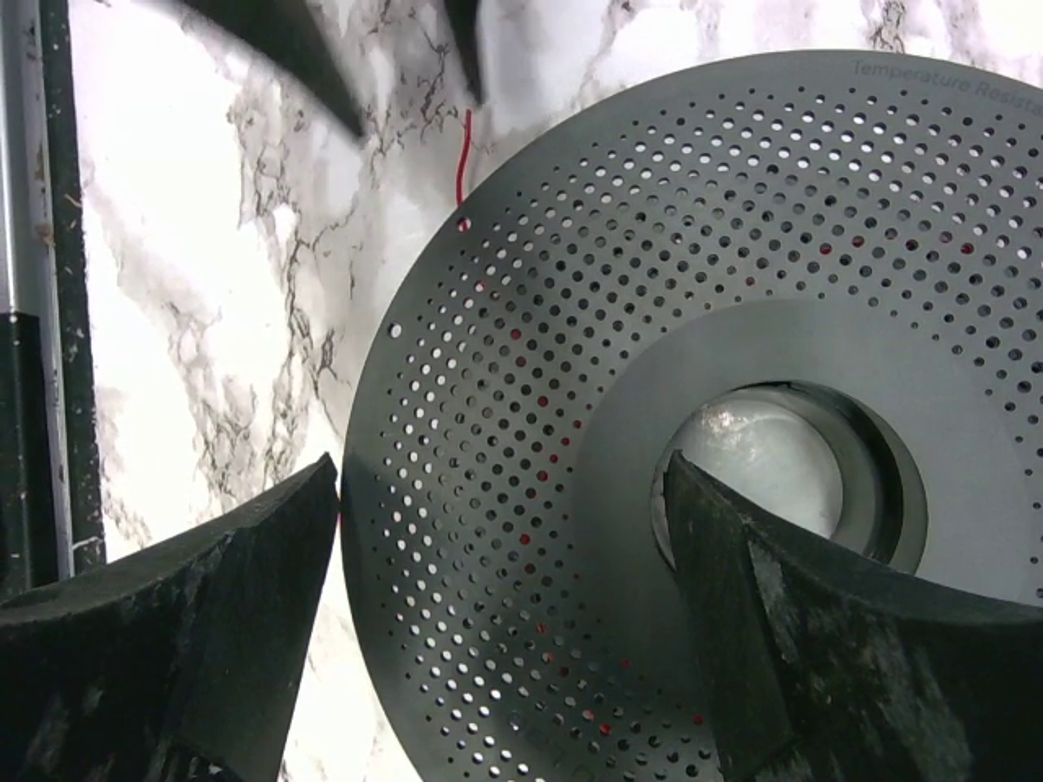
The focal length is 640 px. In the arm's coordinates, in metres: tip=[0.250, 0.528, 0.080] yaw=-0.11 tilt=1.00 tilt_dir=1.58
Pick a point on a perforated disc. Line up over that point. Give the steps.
Perforated disc: pixel (809, 215)
Where the gripper would land: (499, 479)
Error right in the image ≈ 0.069 m
Error up in the image ≈ 0.054 m
Image right, in the arm's axes = (cos(yaw), sin(yaw)) = (cos(-0.11), sin(-0.11)) = (0.994, -0.110)
Image up, in the arm's axes = (-sin(yaw), cos(yaw)) = (0.110, 0.994)
Move = error right · image right + error up · image up = 0.069 · (0.994, -0.110) + 0.054 · (0.110, 0.994) = (0.075, 0.046) m
New position = tip + move = (0.250, 0.528) + (0.075, 0.046) = (0.325, 0.574) m
Distance to move = √(0.075² + 0.046²) = 0.088 m
Lined up before moving (within 0.02 m)? 0.088 ≥ 0.02, so no
